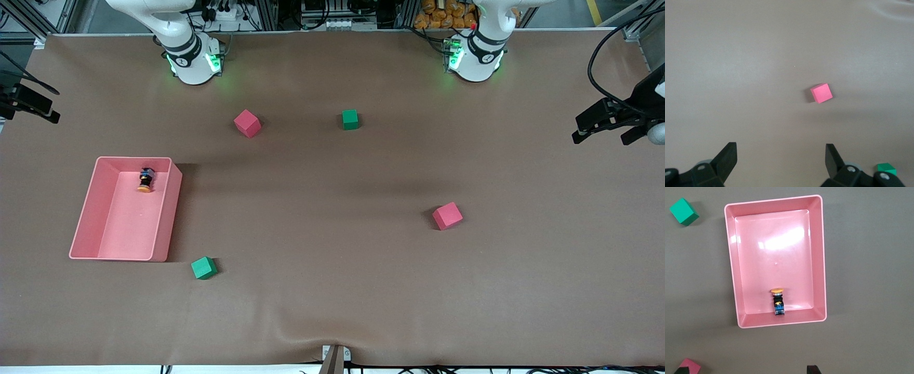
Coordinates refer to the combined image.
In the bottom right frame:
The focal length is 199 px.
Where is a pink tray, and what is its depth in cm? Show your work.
Pixel: (818, 259)
Endpoints: (772, 200), (784, 324)
Apparent span = √((784 − 772)² + (324 − 200)²) = 125 px
Actual span ≈ 32.5 cm
Depth = focal length × actual span ÷ apparent span = 199 × 32.5 ÷ 125 = 51.7 cm
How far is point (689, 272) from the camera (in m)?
0.61
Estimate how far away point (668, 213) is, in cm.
58.1
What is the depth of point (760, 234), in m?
0.59
